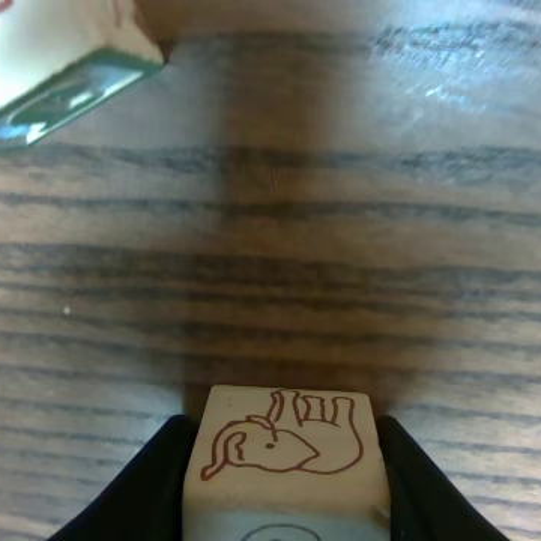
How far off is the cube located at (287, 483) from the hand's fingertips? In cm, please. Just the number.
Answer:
2.4
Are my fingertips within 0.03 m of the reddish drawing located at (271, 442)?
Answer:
Yes.
